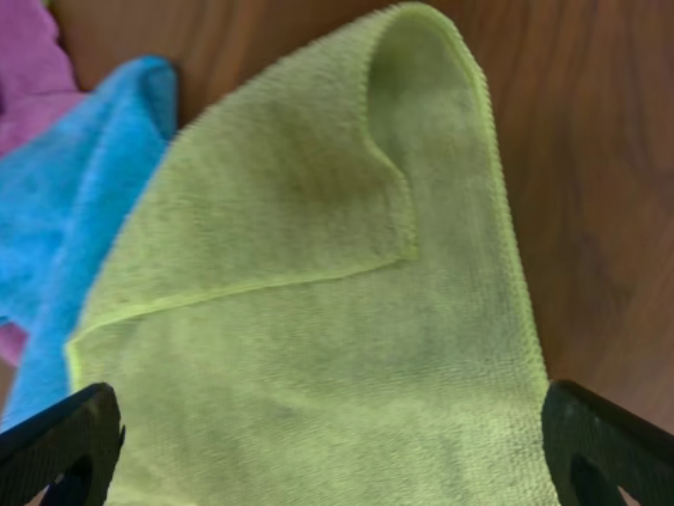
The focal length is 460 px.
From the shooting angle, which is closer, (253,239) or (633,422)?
(633,422)

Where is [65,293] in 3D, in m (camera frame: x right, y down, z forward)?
(-0.114, 0.017, 0.186)

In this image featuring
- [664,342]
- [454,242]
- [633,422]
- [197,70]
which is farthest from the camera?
[197,70]

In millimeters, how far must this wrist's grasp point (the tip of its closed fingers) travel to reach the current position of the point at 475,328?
76

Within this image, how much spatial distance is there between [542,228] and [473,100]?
0.047 metres

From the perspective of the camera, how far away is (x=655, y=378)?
0.128 m

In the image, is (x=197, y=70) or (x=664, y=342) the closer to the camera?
(x=664, y=342)

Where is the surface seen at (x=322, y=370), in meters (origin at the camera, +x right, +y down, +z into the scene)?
(-0.006, 0.043, 0.168)

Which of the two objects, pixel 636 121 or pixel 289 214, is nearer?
pixel 636 121

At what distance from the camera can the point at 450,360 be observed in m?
0.156

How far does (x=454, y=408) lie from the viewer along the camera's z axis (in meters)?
0.155

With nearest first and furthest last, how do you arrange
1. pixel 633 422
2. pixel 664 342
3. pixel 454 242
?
pixel 633 422 < pixel 664 342 < pixel 454 242

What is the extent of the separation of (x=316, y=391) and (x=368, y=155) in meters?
0.087

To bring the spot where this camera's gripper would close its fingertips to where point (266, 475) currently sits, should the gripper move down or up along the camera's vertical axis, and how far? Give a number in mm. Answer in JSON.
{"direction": "down", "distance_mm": 48}

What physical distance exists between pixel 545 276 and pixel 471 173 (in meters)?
0.041

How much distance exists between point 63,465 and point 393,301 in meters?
0.113

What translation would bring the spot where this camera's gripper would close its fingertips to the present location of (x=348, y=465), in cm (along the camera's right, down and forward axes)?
(0.7, 4.5, 7.5)

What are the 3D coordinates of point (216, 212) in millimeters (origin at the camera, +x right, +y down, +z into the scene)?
(-45, -15, 168)

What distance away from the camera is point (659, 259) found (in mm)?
128

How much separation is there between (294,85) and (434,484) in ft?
0.472

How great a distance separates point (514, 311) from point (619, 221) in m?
0.039

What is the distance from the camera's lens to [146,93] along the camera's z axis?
0.659ft

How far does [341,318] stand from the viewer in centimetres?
16.6

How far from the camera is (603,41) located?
136 millimetres

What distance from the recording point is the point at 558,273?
0.460 ft

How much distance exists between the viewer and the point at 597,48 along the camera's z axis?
0.449ft

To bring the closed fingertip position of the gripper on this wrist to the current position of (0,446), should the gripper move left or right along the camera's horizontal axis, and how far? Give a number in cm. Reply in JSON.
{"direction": "left", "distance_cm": 4.6}
